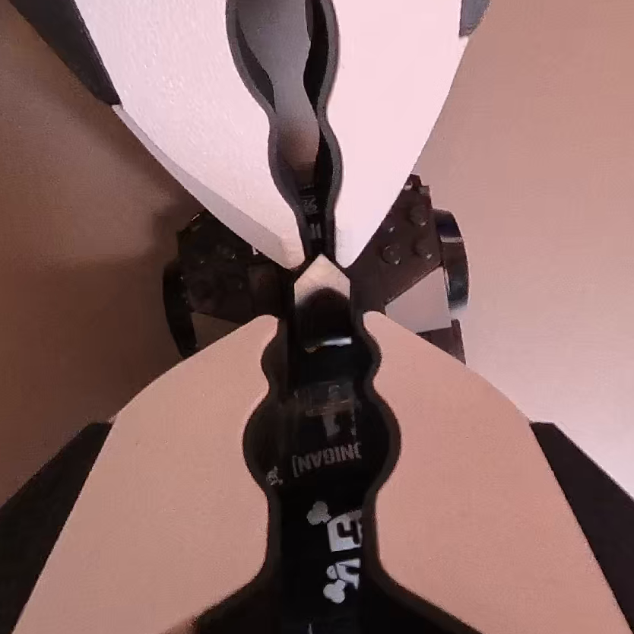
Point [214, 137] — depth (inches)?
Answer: Estimated at 4.4 in.
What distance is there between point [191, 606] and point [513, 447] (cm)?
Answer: roughly 5.0 cm
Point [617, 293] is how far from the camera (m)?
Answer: 0.182 m.
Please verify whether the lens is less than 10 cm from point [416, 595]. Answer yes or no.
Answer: Yes
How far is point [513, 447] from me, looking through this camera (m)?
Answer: About 0.089 m.
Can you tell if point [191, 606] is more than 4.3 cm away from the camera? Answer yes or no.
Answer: Yes
